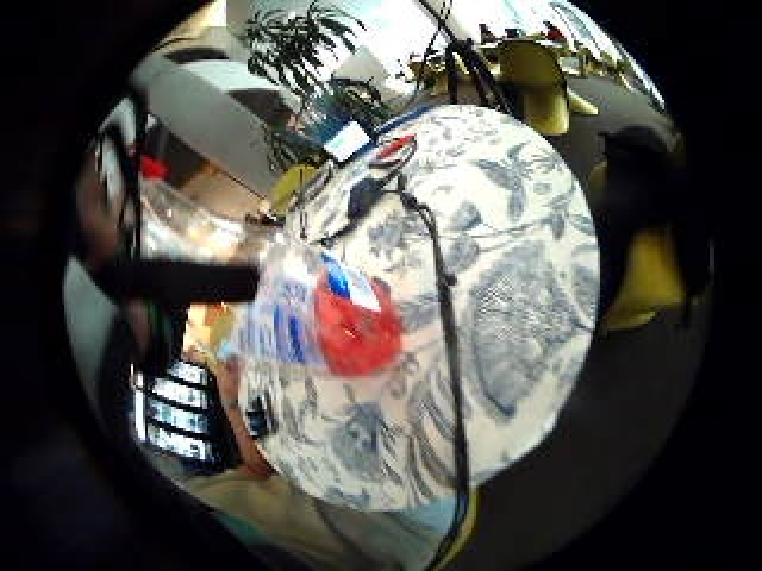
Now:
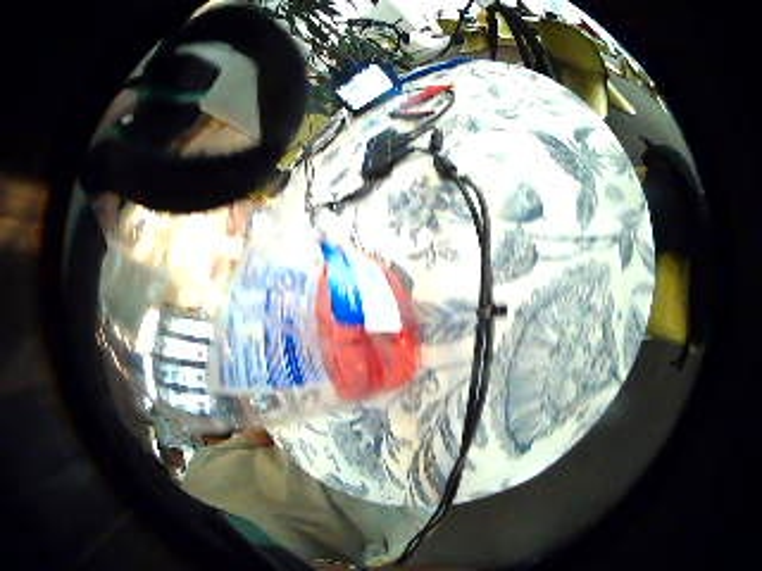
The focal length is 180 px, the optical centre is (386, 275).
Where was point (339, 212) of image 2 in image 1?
[330, 246]
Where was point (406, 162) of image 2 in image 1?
[380, 202]
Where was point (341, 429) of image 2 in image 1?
[338, 434]
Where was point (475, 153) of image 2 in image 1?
[430, 187]
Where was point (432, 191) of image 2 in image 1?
[400, 221]
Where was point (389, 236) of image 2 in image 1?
[370, 259]
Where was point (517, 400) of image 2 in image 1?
[488, 364]
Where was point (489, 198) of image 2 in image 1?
[439, 218]
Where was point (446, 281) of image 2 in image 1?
[415, 283]
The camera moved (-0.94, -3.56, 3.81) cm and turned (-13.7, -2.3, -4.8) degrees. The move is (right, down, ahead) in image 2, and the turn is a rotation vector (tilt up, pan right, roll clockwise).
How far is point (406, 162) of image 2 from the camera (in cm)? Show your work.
Same point in image 1: (380, 202)
Lens distortion: too large to triangulate
Depth by eye ~ 18.8 cm
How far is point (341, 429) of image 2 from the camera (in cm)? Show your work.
Same point in image 1: (338, 434)
Lens distortion: too large to triangulate
Depth by eye ~ 14.5 cm
